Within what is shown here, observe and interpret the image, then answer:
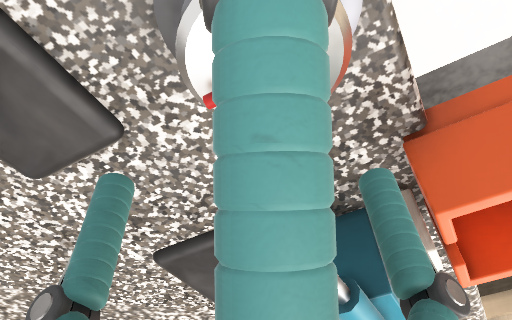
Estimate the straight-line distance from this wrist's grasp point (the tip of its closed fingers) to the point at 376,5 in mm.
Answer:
118

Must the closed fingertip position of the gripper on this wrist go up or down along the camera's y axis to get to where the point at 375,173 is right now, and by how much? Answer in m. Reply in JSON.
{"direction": "down", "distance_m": 0.018}

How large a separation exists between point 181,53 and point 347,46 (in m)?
0.062

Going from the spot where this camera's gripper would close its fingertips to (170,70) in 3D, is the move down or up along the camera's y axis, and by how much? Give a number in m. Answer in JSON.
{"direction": "up", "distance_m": 0.039}

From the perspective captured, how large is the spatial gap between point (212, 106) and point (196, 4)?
0.120 feet

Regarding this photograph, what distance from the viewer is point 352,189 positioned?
0.308 metres

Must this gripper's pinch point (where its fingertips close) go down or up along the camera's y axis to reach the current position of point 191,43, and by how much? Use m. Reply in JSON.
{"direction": "up", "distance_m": 0.029}

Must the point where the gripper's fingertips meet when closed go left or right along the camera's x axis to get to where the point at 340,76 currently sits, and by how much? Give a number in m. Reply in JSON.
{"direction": "right", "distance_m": 0.036}

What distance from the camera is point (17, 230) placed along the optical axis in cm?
32.6

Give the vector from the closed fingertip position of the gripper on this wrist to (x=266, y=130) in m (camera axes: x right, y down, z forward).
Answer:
(0.003, 0.010, -0.092)

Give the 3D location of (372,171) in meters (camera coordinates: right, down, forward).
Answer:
(0.044, 0.004, 0.147)

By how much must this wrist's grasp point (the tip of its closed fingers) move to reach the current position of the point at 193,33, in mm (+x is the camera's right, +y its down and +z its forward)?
(-20, -32, 7)

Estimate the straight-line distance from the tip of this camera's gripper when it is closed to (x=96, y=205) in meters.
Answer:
0.059

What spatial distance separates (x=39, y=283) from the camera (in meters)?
0.391

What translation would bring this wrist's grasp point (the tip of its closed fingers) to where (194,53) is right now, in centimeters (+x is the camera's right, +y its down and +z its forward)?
(-2.0, -2.6, 1.3)

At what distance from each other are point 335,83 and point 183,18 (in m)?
0.064

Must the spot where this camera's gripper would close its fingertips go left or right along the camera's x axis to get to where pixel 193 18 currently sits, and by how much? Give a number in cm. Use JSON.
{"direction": "left", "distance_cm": 1.9}

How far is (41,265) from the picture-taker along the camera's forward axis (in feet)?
1.203

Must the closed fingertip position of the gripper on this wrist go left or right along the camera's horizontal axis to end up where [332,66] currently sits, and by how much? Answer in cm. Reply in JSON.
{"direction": "right", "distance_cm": 3.2}

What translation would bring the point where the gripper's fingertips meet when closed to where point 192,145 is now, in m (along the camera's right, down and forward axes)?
(-0.041, 0.003, 0.136)
